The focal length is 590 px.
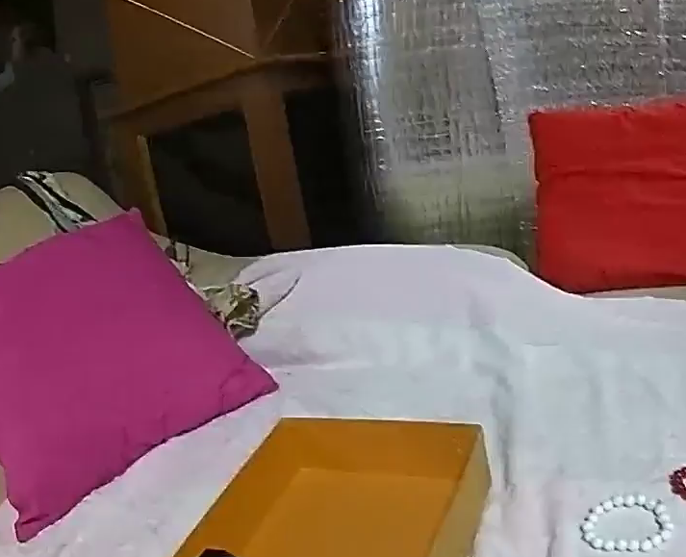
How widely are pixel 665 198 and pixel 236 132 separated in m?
0.820

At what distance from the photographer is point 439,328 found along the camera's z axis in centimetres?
78.3

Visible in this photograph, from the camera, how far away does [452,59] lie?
1147 mm

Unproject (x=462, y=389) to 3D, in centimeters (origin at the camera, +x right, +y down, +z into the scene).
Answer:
(13.2, 12.3, 64.2)

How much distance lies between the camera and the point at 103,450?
0.638 metres

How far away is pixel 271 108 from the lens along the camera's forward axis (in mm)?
1120

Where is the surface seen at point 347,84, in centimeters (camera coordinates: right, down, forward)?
(-0.6, -42.5, 125.2)

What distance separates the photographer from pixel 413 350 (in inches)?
30.56

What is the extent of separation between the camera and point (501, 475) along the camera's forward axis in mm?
475

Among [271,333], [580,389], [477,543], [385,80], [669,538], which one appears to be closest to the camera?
[669,538]

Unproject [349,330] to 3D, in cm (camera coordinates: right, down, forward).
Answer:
(0.9, 7.3, 83.7)

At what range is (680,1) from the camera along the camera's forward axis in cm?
90.9

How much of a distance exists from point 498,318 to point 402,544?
0.397 m

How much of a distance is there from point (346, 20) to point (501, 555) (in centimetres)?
111.5

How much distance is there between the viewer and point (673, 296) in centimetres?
80.8

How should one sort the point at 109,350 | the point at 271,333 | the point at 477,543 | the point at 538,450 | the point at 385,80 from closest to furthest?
1. the point at 477,543
2. the point at 538,450
3. the point at 109,350
4. the point at 271,333
5. the point at 385,80

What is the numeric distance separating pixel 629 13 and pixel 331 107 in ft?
2.135

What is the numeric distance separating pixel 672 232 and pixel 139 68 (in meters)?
1.115

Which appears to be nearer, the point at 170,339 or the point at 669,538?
the point at 669,538

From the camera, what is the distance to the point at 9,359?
0.646 meters

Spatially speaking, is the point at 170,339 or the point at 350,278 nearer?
the point at 170,339

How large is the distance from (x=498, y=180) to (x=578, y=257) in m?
0.321

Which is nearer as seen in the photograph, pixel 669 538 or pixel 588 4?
pixel 669 538
